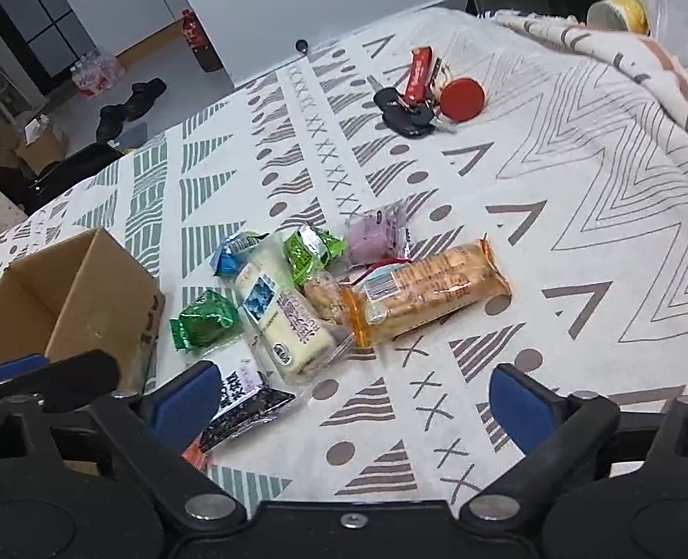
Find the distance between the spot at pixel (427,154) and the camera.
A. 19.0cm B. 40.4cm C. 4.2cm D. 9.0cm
B. 40.4cm

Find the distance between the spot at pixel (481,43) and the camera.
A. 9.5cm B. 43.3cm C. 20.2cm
B. 43.3cm

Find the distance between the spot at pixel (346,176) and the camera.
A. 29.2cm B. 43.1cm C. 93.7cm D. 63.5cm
B. 43.1cm

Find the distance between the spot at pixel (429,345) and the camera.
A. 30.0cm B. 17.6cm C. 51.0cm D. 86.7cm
A. 30.0cm

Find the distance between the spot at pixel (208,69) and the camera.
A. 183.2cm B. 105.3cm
A. 183.2cm

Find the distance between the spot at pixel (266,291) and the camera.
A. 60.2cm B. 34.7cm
B. 34.7cm

